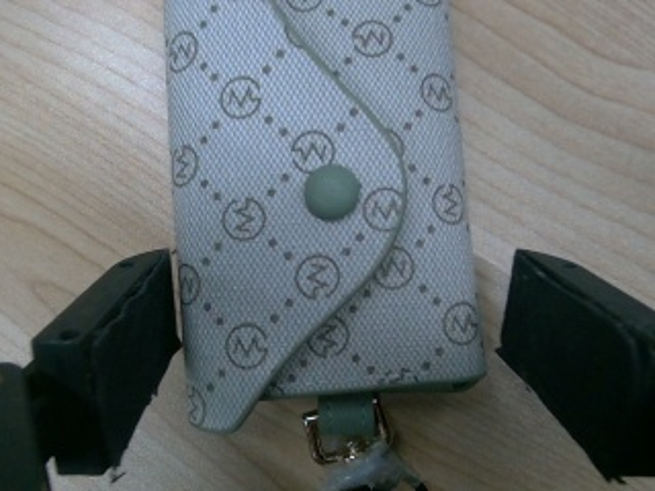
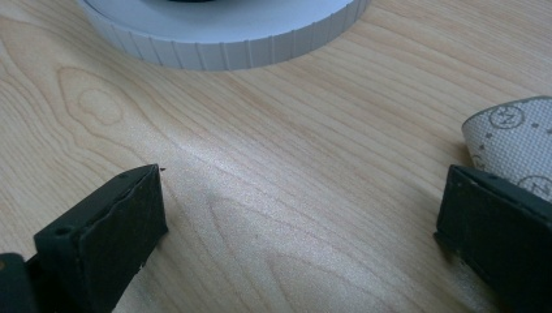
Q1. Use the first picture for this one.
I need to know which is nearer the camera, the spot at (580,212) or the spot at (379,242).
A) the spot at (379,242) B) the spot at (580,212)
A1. A)

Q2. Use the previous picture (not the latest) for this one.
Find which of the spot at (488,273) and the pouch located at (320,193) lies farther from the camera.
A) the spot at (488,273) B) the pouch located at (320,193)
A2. A)

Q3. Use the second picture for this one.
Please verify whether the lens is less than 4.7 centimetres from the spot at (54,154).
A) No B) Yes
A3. A)

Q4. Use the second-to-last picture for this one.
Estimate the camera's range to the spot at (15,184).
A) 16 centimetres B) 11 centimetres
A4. B)

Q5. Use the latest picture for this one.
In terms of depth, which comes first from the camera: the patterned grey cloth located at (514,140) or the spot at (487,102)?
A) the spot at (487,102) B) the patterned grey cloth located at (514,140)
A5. B)

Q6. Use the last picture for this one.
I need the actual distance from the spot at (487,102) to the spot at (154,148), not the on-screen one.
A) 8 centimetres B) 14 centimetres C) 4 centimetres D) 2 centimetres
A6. B)

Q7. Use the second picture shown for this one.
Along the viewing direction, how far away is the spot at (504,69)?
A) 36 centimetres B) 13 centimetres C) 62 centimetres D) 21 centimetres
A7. B)

